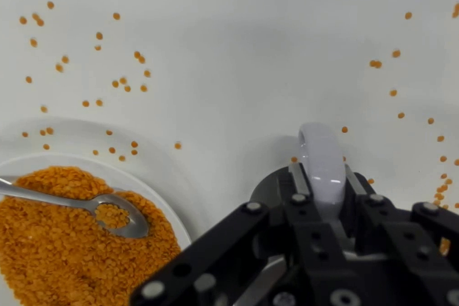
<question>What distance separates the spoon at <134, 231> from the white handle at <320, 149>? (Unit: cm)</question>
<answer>~16.2 cm.</answer>
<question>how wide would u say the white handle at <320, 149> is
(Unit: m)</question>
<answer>~0.019 m.</answer>
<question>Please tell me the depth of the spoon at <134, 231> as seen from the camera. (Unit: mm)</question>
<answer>~236 mm.</answer>
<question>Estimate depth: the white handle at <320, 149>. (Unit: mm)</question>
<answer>~154 mm.</answer>
